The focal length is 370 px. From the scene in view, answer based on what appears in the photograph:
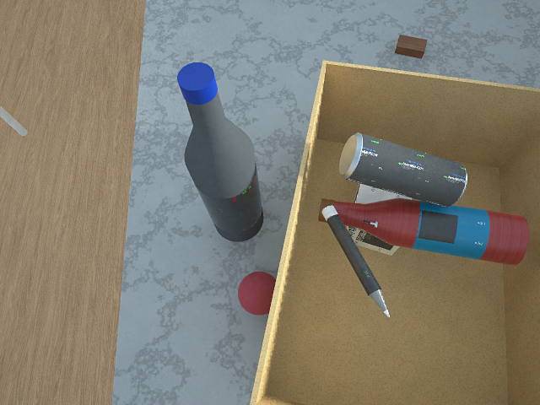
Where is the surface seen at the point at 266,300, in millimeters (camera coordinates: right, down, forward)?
(-5, 124, 471)

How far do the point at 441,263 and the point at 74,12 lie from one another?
1941 millimetres

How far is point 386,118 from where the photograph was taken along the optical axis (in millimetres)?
543

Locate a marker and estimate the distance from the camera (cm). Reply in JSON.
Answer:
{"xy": [354, 257], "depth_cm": 42.2}

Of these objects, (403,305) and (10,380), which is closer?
(403,305)

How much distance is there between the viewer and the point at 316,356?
19.11 inches

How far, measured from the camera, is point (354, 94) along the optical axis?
512 mm

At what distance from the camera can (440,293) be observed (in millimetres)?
512

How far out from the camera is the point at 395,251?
539mm

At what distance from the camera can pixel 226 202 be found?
1.412 ft

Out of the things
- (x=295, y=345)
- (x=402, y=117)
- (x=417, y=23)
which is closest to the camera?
(x=295, y=345)

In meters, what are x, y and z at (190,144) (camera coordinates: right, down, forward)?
(-0.080, -0.058, 0.376)

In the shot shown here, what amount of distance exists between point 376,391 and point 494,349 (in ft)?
0.536

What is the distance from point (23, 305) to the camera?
1180mm

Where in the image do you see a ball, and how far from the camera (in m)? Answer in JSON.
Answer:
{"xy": [256, 293], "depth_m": 0.470}

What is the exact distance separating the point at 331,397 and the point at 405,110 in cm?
39.1

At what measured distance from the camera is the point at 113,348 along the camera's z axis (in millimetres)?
1116

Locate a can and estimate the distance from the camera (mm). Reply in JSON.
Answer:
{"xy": [402, 170], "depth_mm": 398}

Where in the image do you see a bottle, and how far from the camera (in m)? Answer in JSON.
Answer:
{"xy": [440, 228], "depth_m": 0.428}

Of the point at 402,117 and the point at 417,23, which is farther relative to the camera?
the point at 417,23

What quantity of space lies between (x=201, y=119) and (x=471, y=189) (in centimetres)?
44.8
